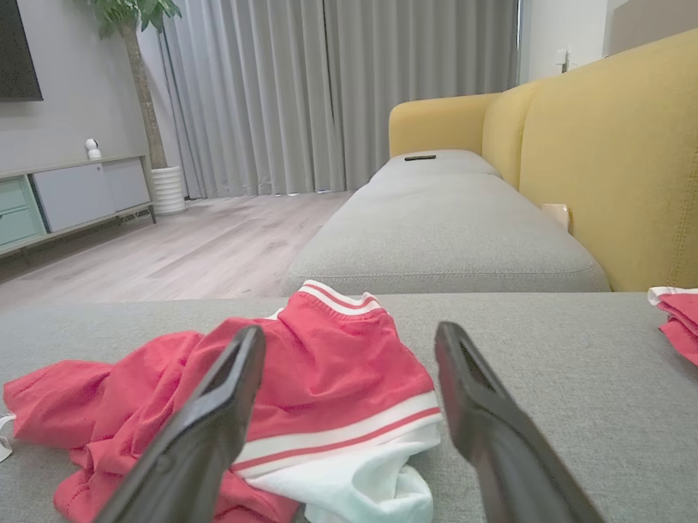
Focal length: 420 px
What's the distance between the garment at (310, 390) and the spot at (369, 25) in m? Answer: 3.95
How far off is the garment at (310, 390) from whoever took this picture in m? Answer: 0.24
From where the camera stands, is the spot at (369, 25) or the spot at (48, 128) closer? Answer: spot at (48, 128)
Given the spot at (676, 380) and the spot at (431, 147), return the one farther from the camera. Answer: spot at (431, 147)
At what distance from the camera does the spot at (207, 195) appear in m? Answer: 4.35
